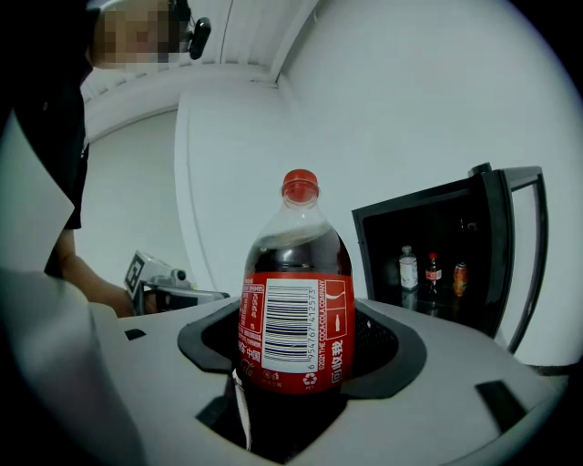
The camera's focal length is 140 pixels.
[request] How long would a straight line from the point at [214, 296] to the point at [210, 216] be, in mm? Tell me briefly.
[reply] It comes to 786 mm.
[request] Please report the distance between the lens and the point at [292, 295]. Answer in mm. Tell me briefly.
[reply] Approximately 73 mm.
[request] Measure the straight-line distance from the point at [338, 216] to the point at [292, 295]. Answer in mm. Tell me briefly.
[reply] About 956 mm apart.
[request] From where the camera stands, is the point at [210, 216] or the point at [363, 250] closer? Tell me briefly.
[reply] That would be the point at [363, 250].
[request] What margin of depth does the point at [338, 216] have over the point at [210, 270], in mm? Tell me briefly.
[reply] 214 mm, approximately.
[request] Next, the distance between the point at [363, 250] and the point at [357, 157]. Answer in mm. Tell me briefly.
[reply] That's roughly 623 mm.
